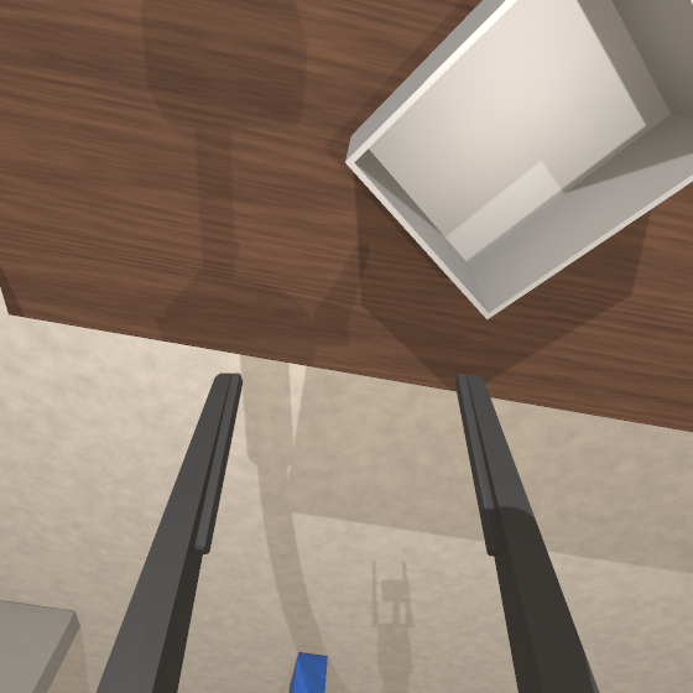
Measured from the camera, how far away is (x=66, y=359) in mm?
1229

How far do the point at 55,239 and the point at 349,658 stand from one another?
2548 millimetres

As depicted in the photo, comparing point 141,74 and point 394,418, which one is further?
point 394,418

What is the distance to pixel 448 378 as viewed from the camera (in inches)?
10.92

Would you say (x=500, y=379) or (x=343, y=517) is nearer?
(x=500, y=379)

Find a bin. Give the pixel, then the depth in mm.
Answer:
[533, 136], 196 mm

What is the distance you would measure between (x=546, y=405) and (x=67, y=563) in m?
2.185

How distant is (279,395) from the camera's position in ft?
4.139

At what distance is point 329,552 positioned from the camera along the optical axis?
66.73 inches

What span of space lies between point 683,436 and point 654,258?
4.402 ft

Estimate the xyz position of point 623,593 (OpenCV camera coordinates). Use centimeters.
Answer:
(107.3, 95.8, 174.6)

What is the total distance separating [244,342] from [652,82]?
23.0cm

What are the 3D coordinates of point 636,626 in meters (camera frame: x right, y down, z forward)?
(1.217, 1.175, 1.887)

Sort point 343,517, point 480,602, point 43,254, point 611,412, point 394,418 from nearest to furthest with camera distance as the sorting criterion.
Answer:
point 43,254
point 611,412
point 394,418
point 343,517
point 480,602

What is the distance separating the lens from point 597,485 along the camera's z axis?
4.603 feet

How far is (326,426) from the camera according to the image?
1.320 metres

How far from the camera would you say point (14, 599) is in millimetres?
2051

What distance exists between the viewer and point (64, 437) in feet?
4.623
